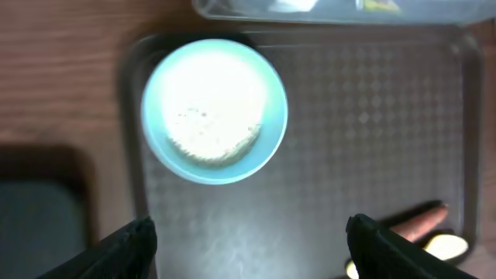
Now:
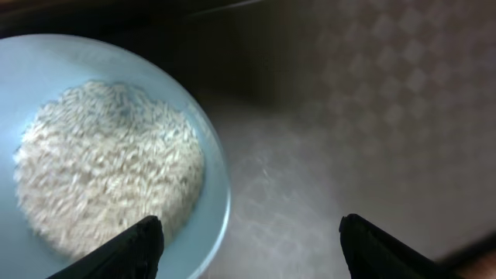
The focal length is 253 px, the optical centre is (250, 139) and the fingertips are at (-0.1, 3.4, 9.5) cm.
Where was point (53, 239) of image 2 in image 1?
[178, 144]
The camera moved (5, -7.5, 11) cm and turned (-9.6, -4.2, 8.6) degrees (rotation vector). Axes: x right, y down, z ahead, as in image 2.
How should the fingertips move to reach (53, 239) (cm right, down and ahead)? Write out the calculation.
In image 1: (178, 144)
Lens distortion: small
With the camera's turn undone = (178, 144) rotated by (9.6, 4.2, -8.6) degrees = (196, 111)
Shift in x = 196 − 53 = 143 px
Pixels from centre = 196 − 250 = -54 px
Depth = (focal length × move right − pixels from centre × move ahead) ÷ shift = (253 × 5 − (-54) × 11) ÷ 143 = (1265 − (-594)) ÷ 143 = 1859 ÷ 143 = 13.0 cm
Right of the camera ≈ -10.3 cm
Down from the camera ≈ 5.2 cm
From the fingertips = (right, down, depth) − fingertips = (-10.3, 5.2, 13.0) − (-0.1, 3.4, 9.5) = (-10.2, 1.8, 3.5) cm
Between the fingers? no
